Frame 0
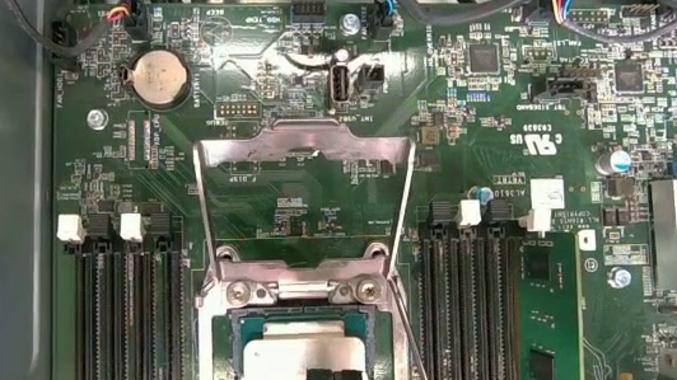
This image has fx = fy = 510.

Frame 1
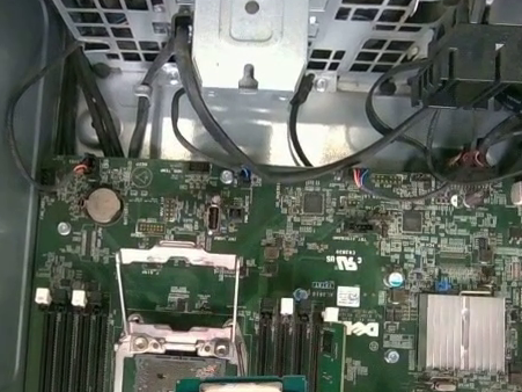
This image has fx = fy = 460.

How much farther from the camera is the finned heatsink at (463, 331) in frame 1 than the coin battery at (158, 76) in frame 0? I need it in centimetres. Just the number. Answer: 7.1
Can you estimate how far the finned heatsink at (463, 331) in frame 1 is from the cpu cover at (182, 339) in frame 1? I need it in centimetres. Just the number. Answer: 15.6
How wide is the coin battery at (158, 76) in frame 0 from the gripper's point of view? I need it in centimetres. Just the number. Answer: 2.3
